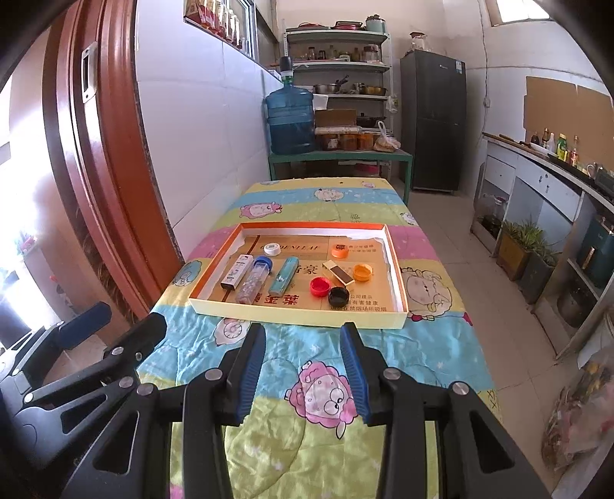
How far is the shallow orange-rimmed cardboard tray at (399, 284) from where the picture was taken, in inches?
Approx. 12.5 in.
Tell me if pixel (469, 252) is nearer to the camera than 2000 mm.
Yep.
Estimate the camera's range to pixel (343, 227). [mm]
Approx. 454 mm.
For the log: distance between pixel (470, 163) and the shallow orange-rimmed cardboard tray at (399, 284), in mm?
Approx. 2451 mm.
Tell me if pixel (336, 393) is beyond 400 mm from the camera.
Nope.
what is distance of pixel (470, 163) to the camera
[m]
Approx. 1.819 m.
